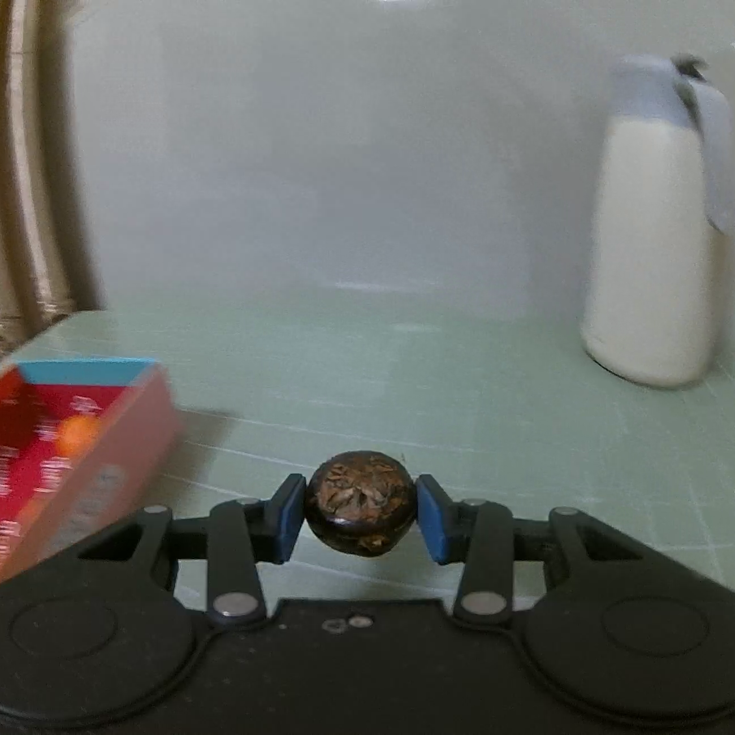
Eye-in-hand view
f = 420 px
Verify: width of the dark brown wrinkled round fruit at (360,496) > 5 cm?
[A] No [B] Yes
A
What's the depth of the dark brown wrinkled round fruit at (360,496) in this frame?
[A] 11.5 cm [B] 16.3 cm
A
